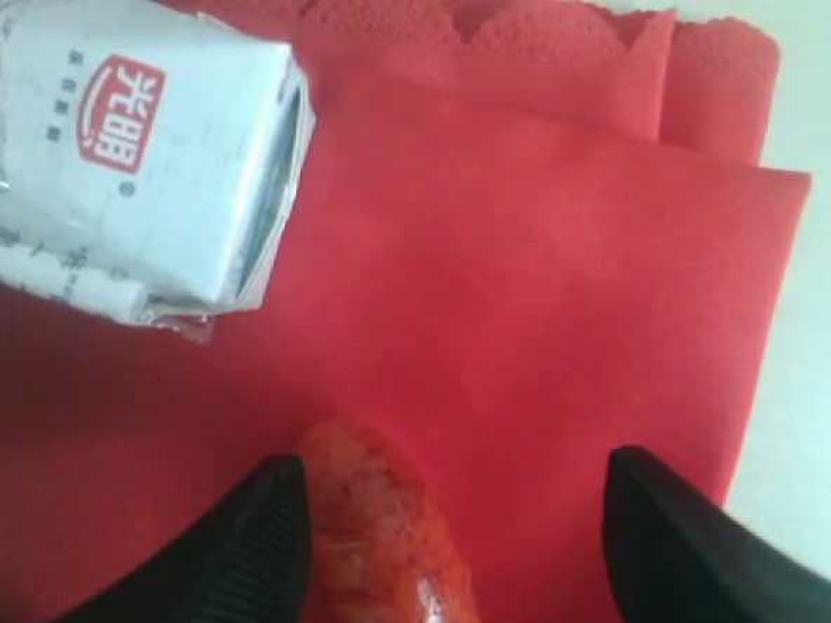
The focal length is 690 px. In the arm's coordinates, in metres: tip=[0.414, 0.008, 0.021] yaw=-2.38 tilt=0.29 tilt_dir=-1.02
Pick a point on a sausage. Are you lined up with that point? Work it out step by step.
Sausage: pixel (395, 578)
Where the gripper would land: (442, 455)
Error right in the picture ≈ -0.010 m
Error up in the picture ≈ -0.018 m
Picture right, in the arm's axes = (cos(yaw), sin(yaw)) = (cos(-2.38), sin(-2.38)) = (-0.724, -0.690)
Picture up, in the arm's axes = (-sin(yaw), cos(yaw)) = (0.690, -0.724)
Move = error right * picture right + error up * picture up = -0.010 * (-0.724, -0.690) + (-0.018) * (0.690, -0.724) = (-0.005, 0.020) m
Target = tip + move = (0.414, 0.008) + (-0.005, 0.020) = (0.409, 0.028) m
Distance to move = sqrt((-0.005)^2 + 0.020^2) = 0.021 m
Lined up (within 0.02 m)? 0.021 >= 0.02, so no
